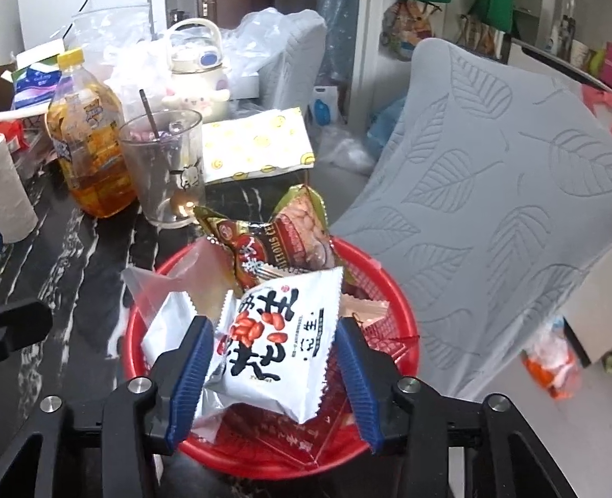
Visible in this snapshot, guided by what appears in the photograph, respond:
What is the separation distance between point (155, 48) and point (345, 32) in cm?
168.7

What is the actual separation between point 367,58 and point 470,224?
1.63m

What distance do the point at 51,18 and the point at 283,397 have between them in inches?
44.23

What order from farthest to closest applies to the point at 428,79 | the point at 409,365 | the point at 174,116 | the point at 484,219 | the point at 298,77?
1. the point at 298,77
2. the point at 428,79
3. the point at 484,219
4. the point at 174,116
5. the point at 409,365

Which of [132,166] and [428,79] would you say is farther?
[428,79]

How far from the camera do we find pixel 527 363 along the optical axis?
95.8 cm

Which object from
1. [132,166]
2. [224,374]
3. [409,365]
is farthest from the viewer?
[132,166]

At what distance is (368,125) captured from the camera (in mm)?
1876

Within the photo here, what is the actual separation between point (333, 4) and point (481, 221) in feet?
6.14

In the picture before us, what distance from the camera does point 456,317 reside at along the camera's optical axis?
0.39 metres

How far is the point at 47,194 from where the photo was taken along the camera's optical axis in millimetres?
344

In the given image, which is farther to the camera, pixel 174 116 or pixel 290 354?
pixel 174 116

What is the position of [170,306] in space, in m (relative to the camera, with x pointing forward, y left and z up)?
(0.148, 0.069, -0.030)

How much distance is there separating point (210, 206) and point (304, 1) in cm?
304.1

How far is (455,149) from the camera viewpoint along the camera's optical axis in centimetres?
41.7

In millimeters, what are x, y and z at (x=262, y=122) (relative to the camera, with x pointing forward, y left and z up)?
(378, 53, 162)

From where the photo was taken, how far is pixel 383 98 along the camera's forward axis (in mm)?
1784

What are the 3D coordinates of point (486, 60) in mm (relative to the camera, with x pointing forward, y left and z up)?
(380, -301, 297)

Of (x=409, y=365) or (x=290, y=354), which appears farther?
(x=409, y=365)

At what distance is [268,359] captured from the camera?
0.12 meters

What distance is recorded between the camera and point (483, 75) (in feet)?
1.23

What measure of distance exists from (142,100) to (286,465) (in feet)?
1.11

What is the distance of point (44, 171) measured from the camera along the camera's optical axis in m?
0.39
